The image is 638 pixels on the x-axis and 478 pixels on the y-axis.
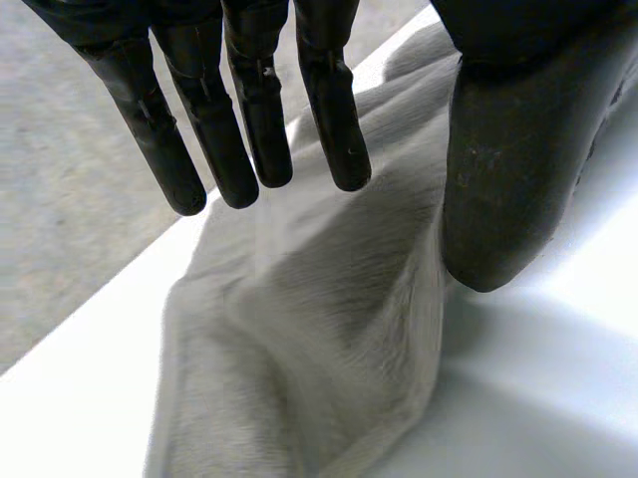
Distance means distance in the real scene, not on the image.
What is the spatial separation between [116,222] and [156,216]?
0.177 ft

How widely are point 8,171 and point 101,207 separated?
0.109m

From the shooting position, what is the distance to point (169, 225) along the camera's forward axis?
0.588 metres

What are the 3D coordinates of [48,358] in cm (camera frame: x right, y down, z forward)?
(-31.7, 13.6, 45.2)

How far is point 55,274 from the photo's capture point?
0.517m

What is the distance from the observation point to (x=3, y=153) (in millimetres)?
478

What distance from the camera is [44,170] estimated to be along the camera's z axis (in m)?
0.501

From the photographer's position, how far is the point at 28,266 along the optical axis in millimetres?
500

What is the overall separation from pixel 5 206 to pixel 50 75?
177mm

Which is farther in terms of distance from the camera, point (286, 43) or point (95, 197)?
point (286, 43)

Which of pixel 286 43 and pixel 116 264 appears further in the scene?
pixel 286 43

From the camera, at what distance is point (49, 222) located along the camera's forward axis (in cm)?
50.8

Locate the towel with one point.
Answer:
[329,330]

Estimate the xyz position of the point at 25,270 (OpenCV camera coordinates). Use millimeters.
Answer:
(-379, 36, 499)

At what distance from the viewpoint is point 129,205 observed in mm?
558

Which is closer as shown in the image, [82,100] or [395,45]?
[82,100]

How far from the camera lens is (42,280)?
50.9cm

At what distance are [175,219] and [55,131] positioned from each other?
189 millimetres
